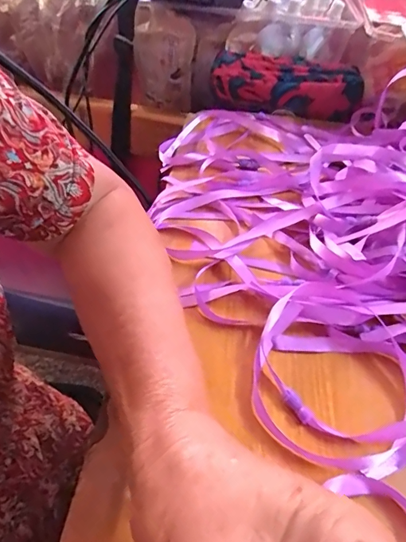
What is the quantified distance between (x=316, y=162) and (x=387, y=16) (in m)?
0.297

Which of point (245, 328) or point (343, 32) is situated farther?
point (343, 32)

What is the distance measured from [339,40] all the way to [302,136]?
0.160 metres

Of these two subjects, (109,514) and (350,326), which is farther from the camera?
(350,326)

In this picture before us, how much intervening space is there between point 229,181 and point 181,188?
47mm

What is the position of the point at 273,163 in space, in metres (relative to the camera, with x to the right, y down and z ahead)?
(0.071, -0.108, 0.431)

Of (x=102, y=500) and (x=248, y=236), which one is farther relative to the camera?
(x=248, y=236)

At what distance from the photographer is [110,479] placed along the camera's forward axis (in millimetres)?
229

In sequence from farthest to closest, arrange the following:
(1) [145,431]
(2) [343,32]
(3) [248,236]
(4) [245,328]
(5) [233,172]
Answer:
(2) [343,32]
(5) [233,172]
(3) [248,236]
(4) [245,328]
(1) [145,431]

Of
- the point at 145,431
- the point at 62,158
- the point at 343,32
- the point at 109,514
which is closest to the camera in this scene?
the point at 145,431

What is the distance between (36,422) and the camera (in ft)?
1.196

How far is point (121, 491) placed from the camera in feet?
0.734

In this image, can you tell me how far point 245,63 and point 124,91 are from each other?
15.7 centimetres

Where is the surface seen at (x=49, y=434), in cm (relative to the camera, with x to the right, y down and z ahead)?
(-13.4, 14.2, 37.1)

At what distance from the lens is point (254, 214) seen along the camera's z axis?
0.377m

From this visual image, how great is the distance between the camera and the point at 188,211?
0.389 meters

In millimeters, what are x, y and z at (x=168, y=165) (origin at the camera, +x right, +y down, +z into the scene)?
(-36, -110, 445)

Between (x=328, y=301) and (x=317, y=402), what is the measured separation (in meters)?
0.074

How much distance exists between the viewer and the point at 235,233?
0.375 m

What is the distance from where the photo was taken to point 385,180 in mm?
365

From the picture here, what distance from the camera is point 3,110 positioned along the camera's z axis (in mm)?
236

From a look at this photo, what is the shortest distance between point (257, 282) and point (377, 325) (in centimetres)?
8.7

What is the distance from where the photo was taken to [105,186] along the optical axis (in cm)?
29.0
